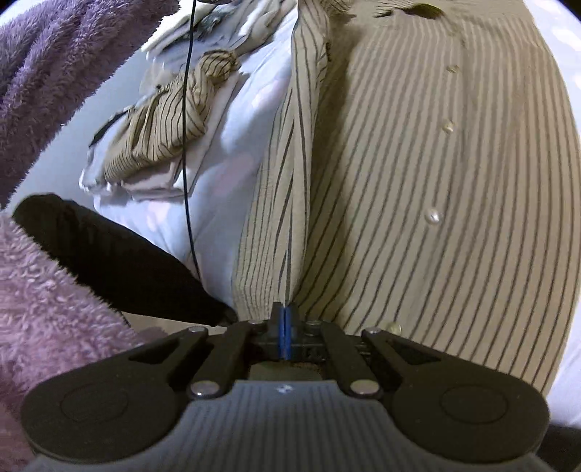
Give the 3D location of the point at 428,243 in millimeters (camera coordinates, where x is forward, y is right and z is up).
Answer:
(199, 115, -2)

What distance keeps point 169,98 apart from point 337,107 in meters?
0.272

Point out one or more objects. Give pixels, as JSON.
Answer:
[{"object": "black cable", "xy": [183, 139]}, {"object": "purple fleece sleeve", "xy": [55, 291]}]

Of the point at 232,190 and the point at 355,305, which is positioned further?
the point at 232,190

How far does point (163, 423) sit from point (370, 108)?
1.000 feet

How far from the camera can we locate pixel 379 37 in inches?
11.45

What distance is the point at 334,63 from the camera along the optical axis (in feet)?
1.032

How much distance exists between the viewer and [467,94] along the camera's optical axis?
8.08 inches

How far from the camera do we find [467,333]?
0.537 feet

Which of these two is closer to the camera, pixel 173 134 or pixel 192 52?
pixel 173 134

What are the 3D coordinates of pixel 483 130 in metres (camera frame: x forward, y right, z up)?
(0.190, 0.185, 0.103)

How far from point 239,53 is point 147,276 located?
0.481 metres

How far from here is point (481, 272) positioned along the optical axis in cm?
17.0

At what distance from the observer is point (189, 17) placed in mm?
375

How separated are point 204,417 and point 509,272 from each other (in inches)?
8.64

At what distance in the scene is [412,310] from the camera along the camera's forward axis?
192 millimetres

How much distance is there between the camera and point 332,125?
0.280m

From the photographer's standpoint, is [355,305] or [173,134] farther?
[173,134]
